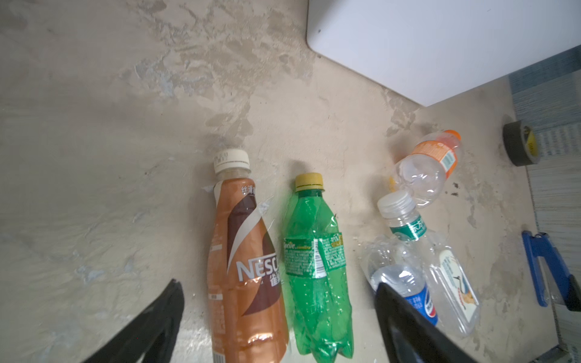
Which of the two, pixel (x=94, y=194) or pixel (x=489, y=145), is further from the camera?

pixel (x=489, y=145)

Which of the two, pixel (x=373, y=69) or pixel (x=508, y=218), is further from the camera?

pixel (x=508, y=218)

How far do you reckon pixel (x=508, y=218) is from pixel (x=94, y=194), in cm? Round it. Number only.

72

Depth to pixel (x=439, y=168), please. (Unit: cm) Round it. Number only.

26

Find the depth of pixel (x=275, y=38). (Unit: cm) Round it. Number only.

26

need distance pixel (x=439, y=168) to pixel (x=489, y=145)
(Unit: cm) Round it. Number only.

35

